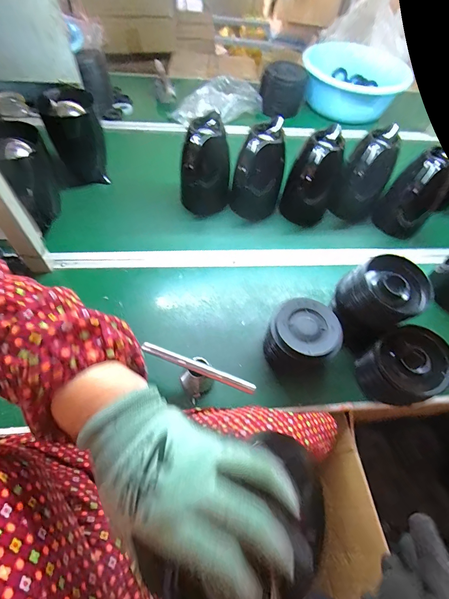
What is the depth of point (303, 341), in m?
0.508
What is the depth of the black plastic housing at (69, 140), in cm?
75.4
